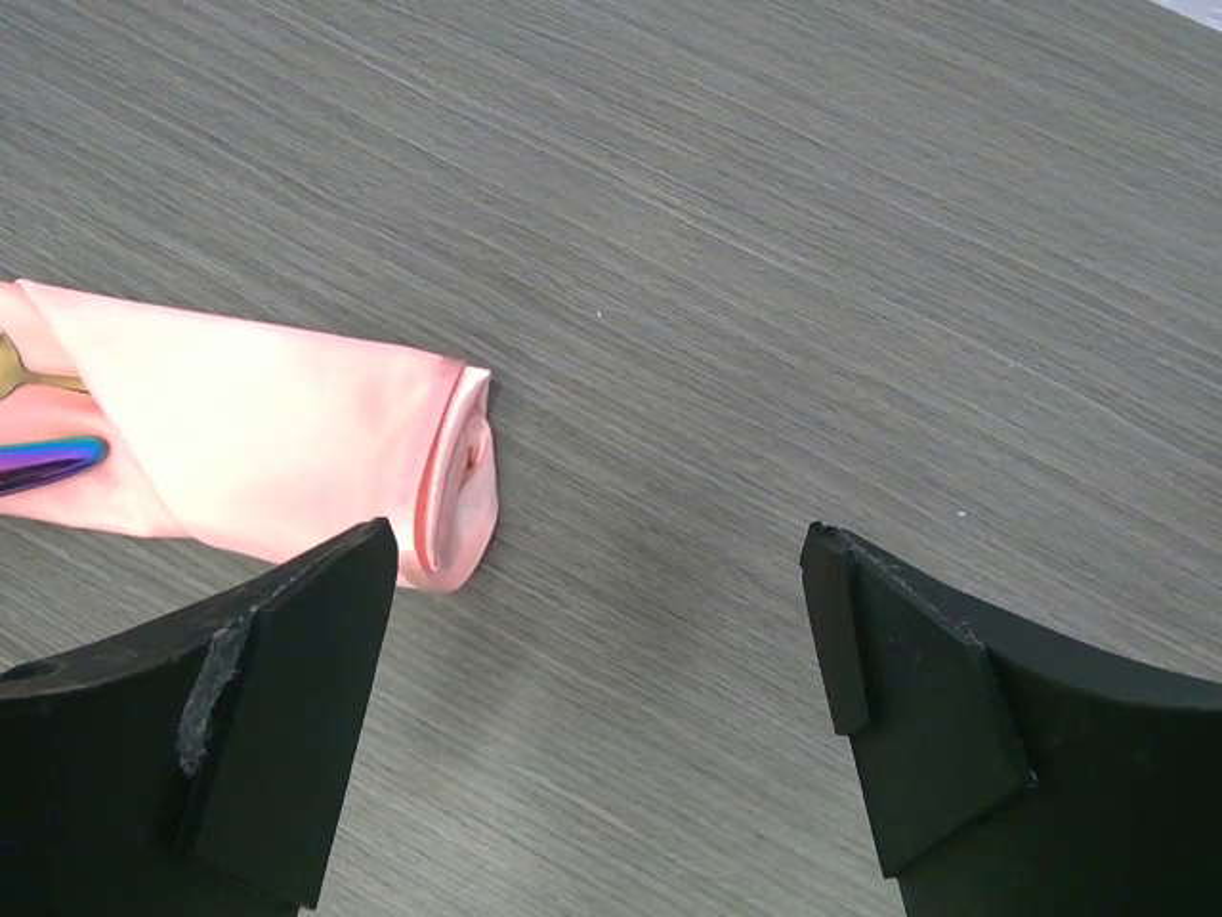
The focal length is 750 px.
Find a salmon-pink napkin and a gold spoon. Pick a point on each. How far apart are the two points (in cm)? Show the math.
Salmon-pink napkin: at (260, 438), depth: about 25.0 cm
Gold spoon: at (14, 373), depth: about 26.3 cm
Gap across the image: about 9.8 cm
Depth gap = 26.3 - 25.0 = 1.3 cm
Straight-line distance = sqrt(gap across the image^2 + depth gap^2) = sqrt(9.8^2 + 1.3^2) = 9.9 cm
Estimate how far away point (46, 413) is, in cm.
26.1
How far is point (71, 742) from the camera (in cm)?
6.3
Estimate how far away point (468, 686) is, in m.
0.252
